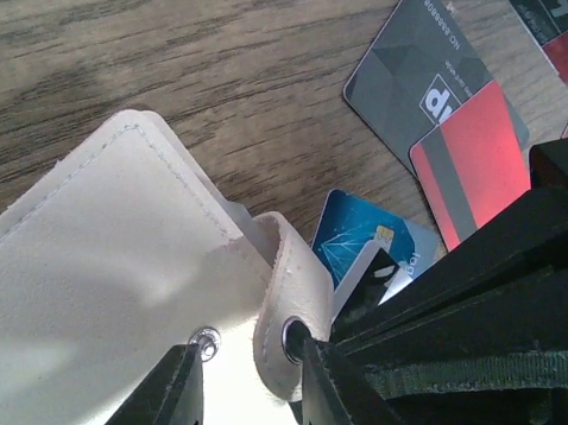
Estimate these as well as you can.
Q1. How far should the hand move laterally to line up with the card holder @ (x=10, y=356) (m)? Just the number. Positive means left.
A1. +0.048

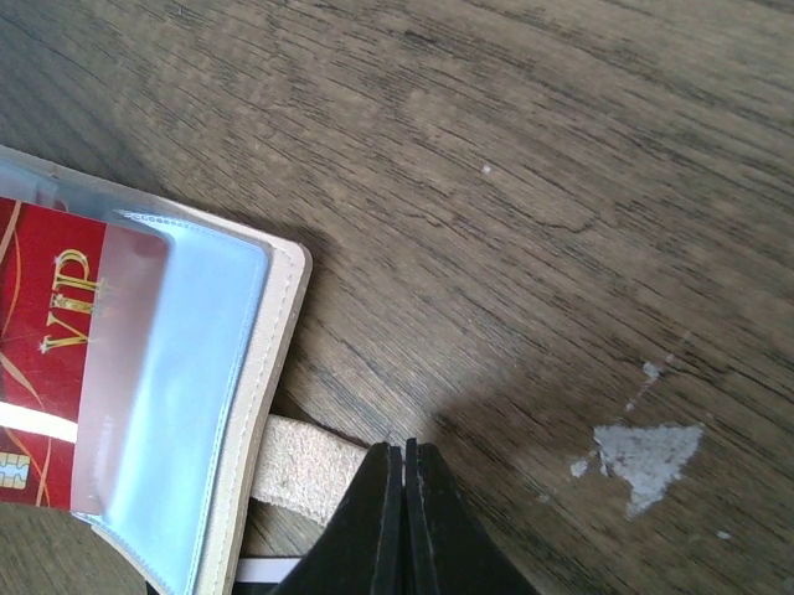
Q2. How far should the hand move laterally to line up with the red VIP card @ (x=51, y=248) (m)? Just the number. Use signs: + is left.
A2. +0.086

